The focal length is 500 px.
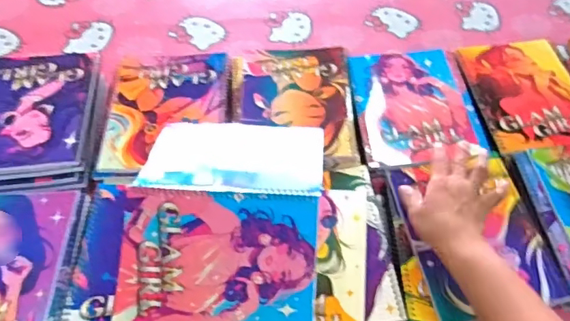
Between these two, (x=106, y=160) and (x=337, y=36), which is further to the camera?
(x=337, y=36)

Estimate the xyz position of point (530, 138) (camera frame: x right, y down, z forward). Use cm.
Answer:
(32.1, -2.8, 63.5)

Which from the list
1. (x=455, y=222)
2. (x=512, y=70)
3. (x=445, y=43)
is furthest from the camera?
(x=445, y=43)

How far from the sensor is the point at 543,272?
52.0 centimetres

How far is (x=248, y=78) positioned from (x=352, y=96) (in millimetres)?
148

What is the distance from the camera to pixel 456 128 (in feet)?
2.101

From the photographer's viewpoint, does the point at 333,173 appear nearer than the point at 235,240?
No

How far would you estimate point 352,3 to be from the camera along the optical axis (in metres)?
0.873

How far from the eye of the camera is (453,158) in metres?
0.552

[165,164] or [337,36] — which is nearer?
[165,164]

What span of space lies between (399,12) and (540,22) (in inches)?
9.40

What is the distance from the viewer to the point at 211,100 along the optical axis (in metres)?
0.688

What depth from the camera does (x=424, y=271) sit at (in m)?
0.532

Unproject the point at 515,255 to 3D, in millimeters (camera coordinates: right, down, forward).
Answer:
(259, 106, 538)

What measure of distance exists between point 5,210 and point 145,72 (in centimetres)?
25.0

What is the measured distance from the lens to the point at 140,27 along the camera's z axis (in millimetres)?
850

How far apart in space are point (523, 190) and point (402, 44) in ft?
1.050

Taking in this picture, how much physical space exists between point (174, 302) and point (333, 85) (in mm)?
359

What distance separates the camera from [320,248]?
543 mm

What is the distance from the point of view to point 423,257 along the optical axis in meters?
0.538

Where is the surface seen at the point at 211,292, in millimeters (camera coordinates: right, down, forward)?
(-73, 133, 505)

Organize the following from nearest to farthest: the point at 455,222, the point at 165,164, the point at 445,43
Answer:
1. the point at 455,222
2. the point at 165,164
3. the point at 445,43

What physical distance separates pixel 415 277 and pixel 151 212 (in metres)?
0.289
